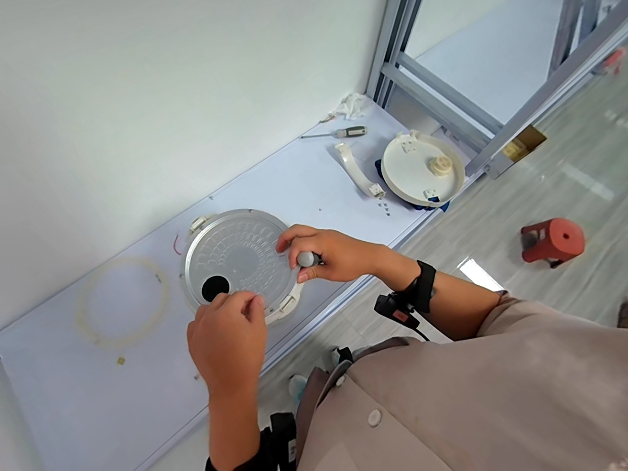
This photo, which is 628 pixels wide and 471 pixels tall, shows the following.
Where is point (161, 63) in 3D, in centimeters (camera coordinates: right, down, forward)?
(-38.7, -43.6, 67.9)

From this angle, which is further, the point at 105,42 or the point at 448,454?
the point at 105,42

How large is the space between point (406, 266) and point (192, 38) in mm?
751

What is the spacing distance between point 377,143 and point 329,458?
0.717 meters

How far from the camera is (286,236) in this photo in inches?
16.64

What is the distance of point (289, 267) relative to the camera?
0.425m

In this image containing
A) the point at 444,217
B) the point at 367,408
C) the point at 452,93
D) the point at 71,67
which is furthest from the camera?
the point at 444,217

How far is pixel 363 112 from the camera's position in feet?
2.606

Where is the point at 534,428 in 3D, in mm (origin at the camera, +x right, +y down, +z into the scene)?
(153, 134, 186)

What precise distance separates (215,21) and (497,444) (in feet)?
2.951

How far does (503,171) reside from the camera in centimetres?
168.8

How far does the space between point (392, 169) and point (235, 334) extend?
54.4cm

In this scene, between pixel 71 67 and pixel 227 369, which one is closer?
pixel 227 369

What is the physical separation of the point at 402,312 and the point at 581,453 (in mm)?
257

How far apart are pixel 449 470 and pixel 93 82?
36.37 inches

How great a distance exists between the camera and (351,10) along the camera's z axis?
632 millimetres

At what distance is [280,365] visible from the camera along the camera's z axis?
4.474 feet

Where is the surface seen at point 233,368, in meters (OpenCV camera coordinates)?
(-0.092, 0.152, 0.306)

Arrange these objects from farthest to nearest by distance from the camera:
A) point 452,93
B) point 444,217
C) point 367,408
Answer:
point 444,217 > point 452,93 > point 367,408

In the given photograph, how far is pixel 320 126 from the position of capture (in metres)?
0.808

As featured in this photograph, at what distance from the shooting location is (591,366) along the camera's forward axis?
211mm

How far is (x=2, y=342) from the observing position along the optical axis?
0.552 metres

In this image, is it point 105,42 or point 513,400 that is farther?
point 105,42
